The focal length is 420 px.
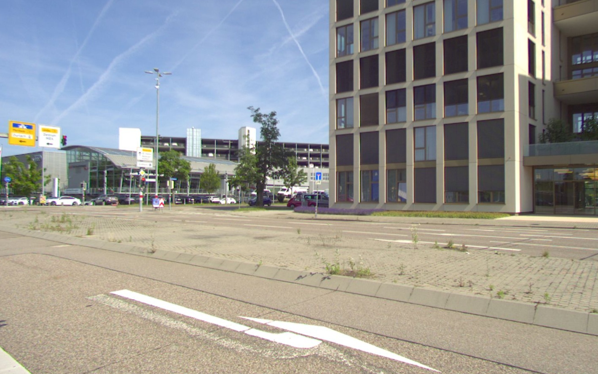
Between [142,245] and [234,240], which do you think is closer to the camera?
[142,245]

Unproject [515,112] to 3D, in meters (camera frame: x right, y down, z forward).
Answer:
(16.66, -5.58, 31.51)

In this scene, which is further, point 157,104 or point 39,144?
point 157,104

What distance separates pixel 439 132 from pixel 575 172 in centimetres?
1096

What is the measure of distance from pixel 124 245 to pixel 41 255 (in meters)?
1.81

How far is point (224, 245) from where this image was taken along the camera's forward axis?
10390 mm

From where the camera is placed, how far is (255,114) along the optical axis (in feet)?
165

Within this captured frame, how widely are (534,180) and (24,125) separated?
4131cm

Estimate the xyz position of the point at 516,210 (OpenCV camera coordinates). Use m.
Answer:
(16.47, 1.74, 31.10)

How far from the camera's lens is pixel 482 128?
108 feet

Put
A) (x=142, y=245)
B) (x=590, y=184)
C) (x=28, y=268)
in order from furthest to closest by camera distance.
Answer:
(x=590, y=184), (x=142, y=245), (x=28, y=268)

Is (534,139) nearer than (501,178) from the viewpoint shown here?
No

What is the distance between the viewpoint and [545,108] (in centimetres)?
3732

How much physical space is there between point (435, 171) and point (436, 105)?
5.43 metres

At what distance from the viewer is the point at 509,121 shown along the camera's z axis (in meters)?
31.5

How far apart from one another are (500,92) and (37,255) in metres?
32.3

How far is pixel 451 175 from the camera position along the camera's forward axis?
34.3 metres

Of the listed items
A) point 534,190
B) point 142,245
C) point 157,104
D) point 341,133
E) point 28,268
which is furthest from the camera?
point 157,104

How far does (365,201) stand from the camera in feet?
130

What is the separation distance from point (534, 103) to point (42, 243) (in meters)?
36.8

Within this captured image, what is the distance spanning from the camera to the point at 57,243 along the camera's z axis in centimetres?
1303

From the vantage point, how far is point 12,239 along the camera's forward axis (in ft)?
48.5

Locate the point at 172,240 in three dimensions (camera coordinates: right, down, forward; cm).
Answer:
(-344, 143, 1168)
